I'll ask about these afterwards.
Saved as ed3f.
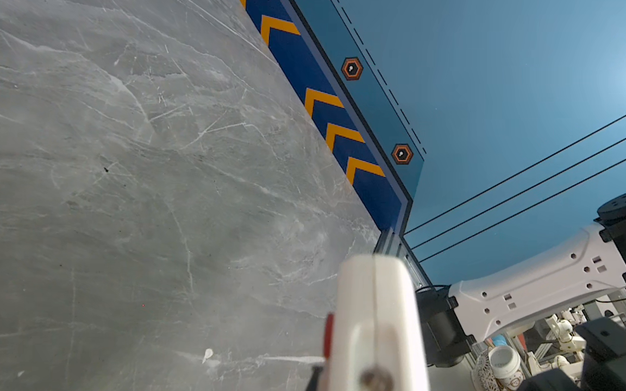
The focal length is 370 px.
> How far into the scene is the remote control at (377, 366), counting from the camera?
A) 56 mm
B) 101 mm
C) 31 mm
A
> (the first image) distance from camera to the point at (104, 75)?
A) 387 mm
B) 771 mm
A
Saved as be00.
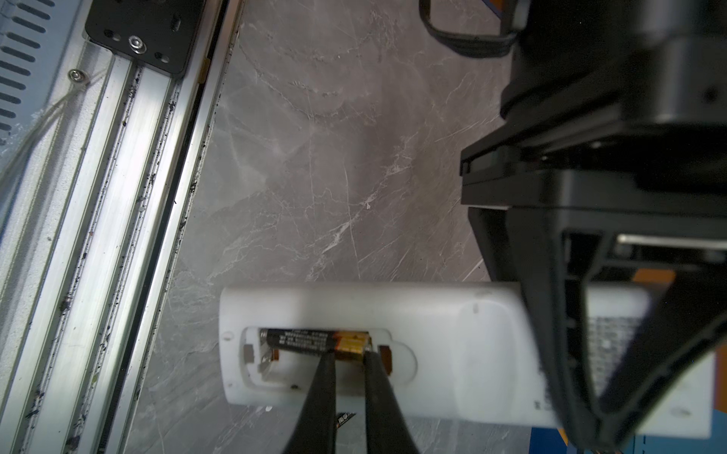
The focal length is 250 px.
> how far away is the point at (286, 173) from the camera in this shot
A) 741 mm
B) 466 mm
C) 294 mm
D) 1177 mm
C
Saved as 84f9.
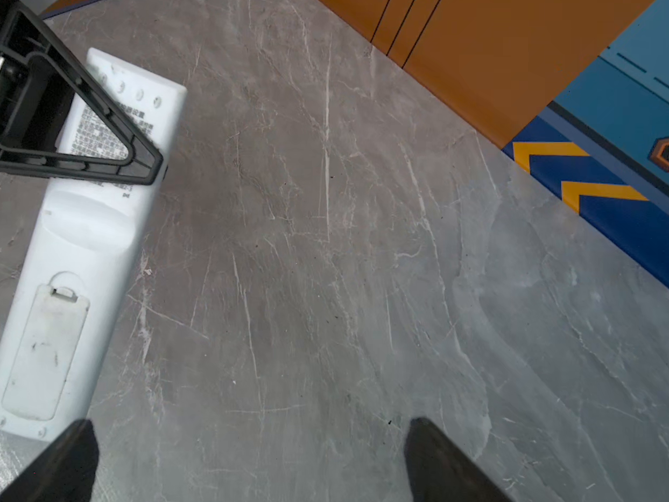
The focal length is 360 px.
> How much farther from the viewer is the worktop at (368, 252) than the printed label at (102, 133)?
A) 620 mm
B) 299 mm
B
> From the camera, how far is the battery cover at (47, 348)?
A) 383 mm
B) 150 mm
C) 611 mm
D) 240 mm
B
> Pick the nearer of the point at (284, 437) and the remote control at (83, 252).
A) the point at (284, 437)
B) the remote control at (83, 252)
B
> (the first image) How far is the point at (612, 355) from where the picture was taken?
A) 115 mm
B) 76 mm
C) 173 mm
A
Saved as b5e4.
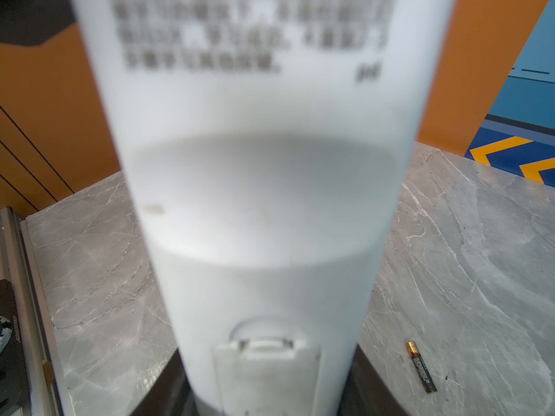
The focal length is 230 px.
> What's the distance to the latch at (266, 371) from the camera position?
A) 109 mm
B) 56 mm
B
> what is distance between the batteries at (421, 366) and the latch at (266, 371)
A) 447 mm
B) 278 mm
B
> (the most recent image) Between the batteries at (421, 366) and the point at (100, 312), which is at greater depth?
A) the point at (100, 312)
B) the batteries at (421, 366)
A
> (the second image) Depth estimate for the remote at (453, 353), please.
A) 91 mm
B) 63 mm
A
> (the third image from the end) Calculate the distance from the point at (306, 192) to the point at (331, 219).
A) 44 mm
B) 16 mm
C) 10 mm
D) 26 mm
A
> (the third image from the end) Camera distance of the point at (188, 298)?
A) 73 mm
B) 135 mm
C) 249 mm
C
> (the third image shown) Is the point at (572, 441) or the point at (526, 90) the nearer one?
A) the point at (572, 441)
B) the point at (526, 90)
A
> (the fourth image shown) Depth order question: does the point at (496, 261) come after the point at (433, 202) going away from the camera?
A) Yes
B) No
B
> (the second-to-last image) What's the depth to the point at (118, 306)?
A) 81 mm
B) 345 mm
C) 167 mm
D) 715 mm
C
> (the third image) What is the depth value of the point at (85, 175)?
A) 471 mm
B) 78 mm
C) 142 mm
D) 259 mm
C
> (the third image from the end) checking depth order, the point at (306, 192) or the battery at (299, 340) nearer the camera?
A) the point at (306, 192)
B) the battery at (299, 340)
B
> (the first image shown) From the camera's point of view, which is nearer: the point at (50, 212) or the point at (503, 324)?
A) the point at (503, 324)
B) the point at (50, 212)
B
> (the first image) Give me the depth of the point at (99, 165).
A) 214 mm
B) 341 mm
B
